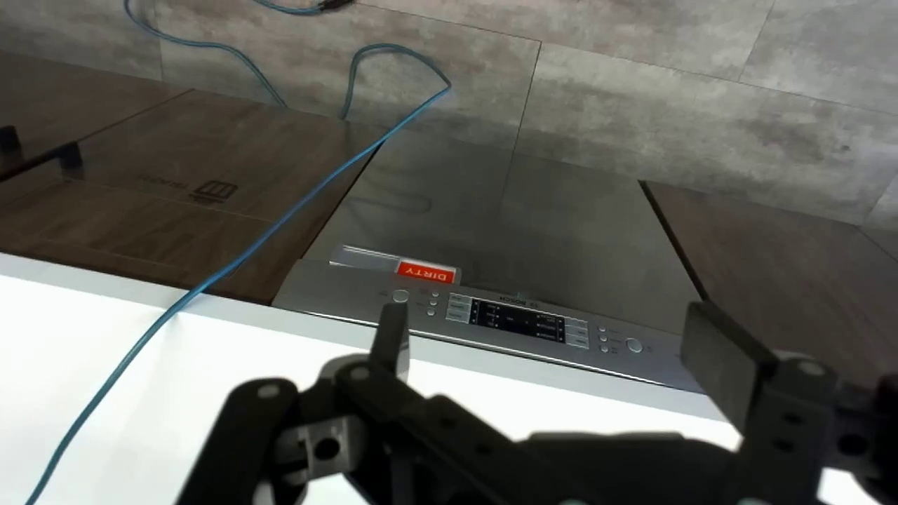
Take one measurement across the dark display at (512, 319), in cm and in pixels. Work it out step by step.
Real span ≈ 11.8 cm
Endpoints: (470, 310), (564, 330)
Apparent span = sqrt((564 - 470)^2 + (330 - 310)^2) = 96 px
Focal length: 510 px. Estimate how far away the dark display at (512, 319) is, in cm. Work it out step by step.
Distance from the camera = focal length * real span / apparent span = 510 * 11.8 / 96 = 62.7 cm
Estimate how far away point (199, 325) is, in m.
0.57
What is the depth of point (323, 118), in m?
1.24
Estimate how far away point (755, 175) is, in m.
1.25
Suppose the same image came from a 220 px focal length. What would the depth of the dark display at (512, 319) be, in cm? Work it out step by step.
Distance from the camera = focal length * real span / apparent span = 220 * 11.8 / 96 = 27.0 cm
